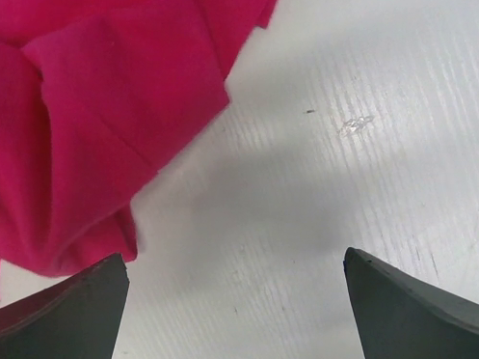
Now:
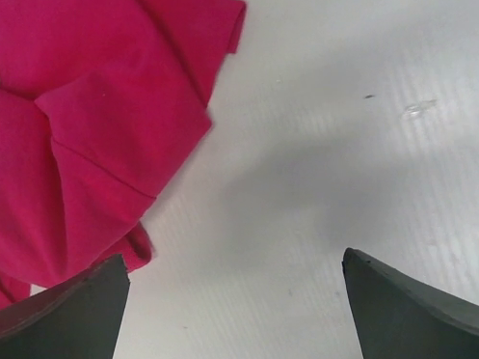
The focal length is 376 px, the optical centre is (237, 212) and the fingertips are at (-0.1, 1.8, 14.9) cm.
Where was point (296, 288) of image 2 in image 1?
[241, 305]
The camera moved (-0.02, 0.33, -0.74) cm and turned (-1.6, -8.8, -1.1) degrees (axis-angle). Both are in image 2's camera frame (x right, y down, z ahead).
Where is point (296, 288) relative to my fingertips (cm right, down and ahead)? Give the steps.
In image 1: (241, 305)
Lens distortion: small
Without the rotation = (241, 305) rotated by (1.6, 8.8, 1.1) degrees = (297, 296)
Disparity in y = 296 − 288 = 8 px, too small to triangulate
Depth by eye ≈ 23.1 cm
Right of the camera = (x − centre x) × depth ÷ focal length = (296 − 237) × 23.1 ÷ 376 = 3.6 cm
Down from the camera = (y − centre y) × depth ÷ focal length = (288 − 212) × 23.1 ÷ 376 = 4.7 cm
From the fingertips = (right, down, depth) − fingertips = (3.6, 4.7, 23.1) − (-0.1, 1.8, 14.9) = (3.7, 2.9, 8.2) cm
Would the fingertips close on that exact spot? no
